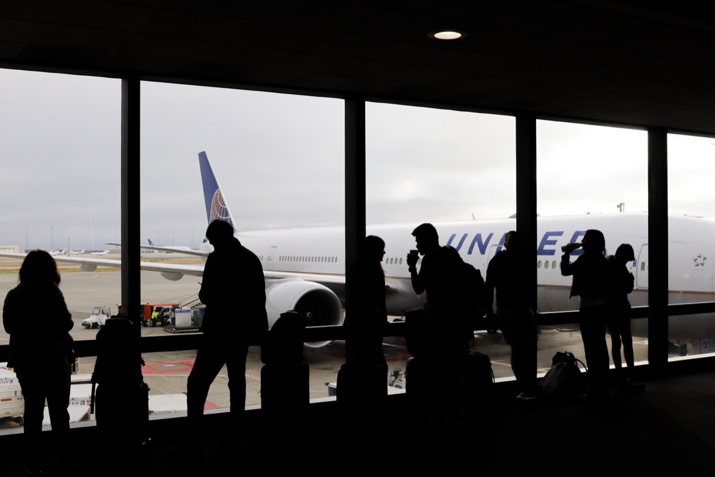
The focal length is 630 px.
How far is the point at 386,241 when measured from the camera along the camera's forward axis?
36.6ft

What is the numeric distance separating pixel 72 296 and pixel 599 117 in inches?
744

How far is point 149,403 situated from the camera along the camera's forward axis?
4.29m

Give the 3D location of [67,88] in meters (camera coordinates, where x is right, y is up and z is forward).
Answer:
(-1.85, 0.95, 4.00)

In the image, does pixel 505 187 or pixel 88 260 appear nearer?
pixel 505 187

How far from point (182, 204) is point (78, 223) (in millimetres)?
1676

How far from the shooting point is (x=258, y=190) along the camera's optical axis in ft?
23.7

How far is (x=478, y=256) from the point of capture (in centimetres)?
967

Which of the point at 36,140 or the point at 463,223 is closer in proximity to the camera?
the point at 36,140

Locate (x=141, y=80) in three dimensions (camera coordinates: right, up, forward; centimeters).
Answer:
(-142, 104, 412)

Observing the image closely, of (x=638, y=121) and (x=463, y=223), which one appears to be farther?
(x=463, y=223)

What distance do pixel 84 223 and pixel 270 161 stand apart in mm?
2904

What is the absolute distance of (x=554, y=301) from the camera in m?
8.39

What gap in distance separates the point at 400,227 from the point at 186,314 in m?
6.44

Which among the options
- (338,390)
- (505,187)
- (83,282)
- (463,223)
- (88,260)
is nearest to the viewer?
(338,390)

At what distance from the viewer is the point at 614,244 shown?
27.3ft

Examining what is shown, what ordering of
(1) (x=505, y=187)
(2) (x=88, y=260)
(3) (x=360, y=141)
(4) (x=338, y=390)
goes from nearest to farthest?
(4) (x=338, y=390), (3) (x=360, y=141), (1) (x=505, y=187), (2) (x=88, y=260)

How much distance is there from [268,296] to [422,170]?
115 inches

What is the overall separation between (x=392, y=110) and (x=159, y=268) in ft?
18.7

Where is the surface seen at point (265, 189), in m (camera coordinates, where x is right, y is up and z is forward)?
(-1.09, 0.57, 7.45)

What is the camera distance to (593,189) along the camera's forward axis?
25.1 feet

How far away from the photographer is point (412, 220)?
1070cm

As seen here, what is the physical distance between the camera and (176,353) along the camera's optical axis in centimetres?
443
